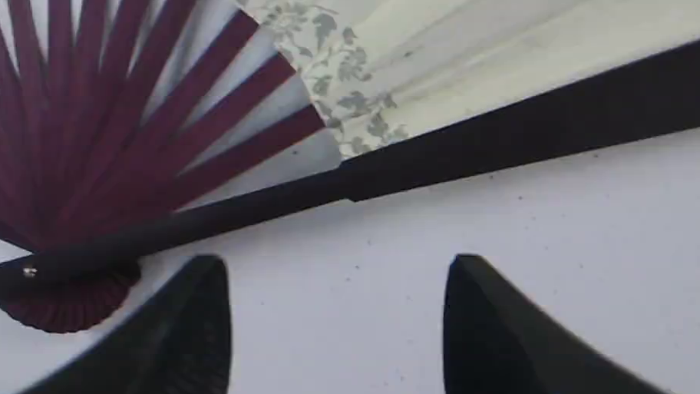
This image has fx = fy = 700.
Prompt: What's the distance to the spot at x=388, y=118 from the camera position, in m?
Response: 0.200

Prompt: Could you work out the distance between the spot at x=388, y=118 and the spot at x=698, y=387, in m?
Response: 0.113

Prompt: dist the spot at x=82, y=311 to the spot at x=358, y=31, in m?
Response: 0.135

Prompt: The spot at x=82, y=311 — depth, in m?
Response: 0.241

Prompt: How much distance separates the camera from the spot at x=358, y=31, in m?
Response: 0.197

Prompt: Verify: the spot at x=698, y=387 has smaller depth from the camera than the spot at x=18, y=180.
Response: Yep

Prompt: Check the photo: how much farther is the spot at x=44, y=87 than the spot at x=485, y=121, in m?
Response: 0.048

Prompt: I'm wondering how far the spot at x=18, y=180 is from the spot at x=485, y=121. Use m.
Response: 0.169

